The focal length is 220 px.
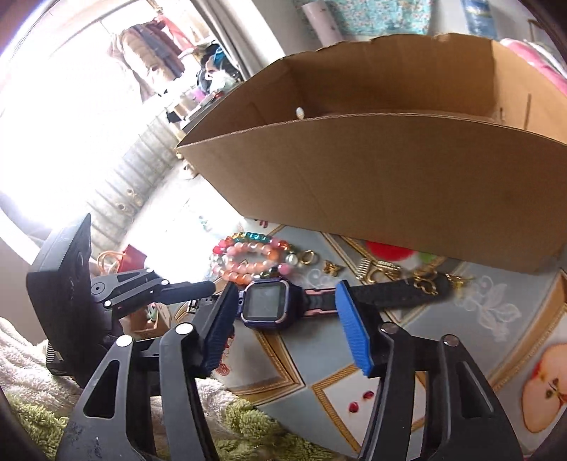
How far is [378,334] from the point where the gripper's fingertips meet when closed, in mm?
65

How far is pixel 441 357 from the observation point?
0.180ft

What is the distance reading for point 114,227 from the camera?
185.1cm

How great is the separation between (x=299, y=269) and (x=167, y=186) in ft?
7.13

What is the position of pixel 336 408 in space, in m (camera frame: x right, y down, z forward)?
(0.041, 0.155, 0.144)

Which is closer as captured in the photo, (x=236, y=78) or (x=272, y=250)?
(x=272, y=250)

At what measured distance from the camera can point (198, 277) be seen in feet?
1.01

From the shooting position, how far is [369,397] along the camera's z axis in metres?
0.14

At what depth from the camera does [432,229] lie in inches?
5.62

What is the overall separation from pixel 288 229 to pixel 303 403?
0.20 meters

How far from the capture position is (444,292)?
0.15 metres

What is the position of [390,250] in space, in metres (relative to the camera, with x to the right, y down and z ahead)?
(0.100, 0.017, 0.200)

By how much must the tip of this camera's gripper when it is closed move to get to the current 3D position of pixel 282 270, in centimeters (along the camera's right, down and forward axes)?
(-0.8, 0.3, 10.6)

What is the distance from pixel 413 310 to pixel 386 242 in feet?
0.23

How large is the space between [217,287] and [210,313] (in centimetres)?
20.2

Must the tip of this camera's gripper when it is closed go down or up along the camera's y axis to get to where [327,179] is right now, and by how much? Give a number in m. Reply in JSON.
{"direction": "up", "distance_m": 0.074}

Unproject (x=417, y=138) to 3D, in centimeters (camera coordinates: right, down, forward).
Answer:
(6.0, -4.4, 8.2)

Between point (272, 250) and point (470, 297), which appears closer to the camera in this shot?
point (470, 297)

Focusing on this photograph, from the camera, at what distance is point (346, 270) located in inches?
8.35

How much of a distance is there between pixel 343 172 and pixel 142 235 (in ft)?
6.82

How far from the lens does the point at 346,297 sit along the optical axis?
3.94 inches

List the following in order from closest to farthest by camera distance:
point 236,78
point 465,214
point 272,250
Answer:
1. point 465,214
2. point 272,250
3. point 236,78

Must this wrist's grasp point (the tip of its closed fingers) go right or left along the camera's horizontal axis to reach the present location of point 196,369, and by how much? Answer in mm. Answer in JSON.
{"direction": "left", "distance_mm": 35}

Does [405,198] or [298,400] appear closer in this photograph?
[405,198]

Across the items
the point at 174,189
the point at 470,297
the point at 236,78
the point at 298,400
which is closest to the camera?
the point at 470,297

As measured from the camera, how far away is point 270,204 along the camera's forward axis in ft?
0.78
